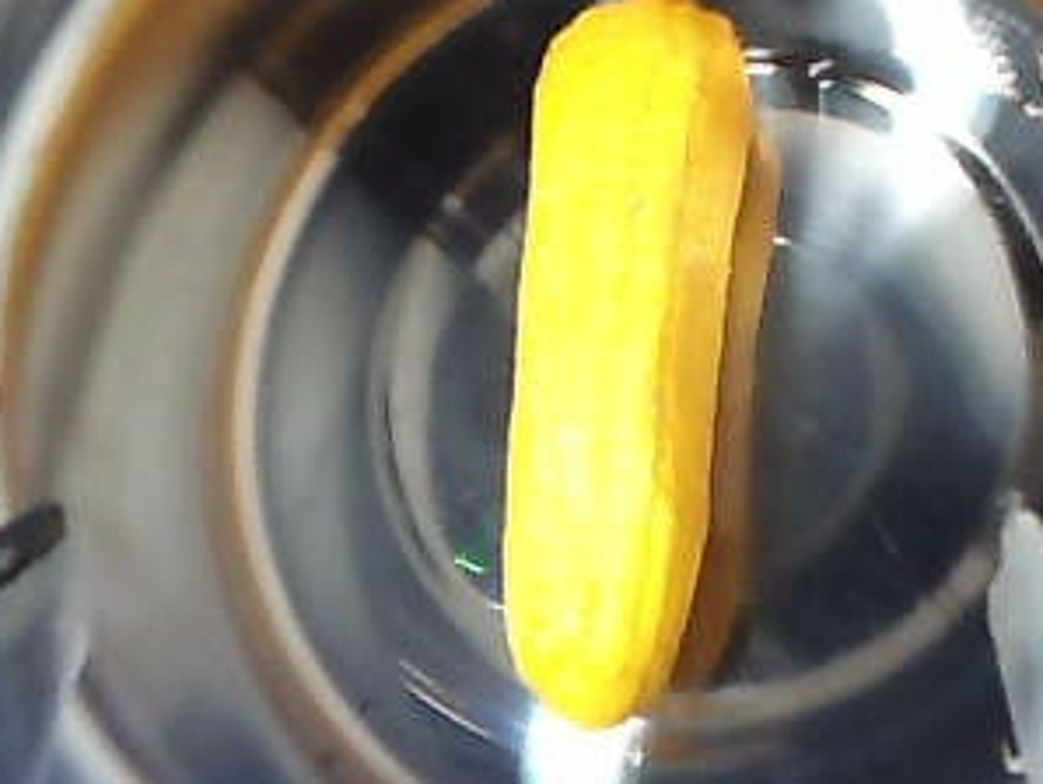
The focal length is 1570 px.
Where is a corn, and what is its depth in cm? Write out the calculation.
Location: (624, 355)
Edge pixels: (517, 351), (719, 367)
Size in pixels = sqrt((719 - 517)^2 + (367 - 351)^2) = 203 px
True size ≈ 3.5 cm
Distance from the camera = focal length * true size / size in pixels = 1570 * 3.5 / 203 = 27.1 cm
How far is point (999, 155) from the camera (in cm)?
31.6
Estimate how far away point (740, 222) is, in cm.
29.5
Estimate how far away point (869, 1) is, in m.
0.318
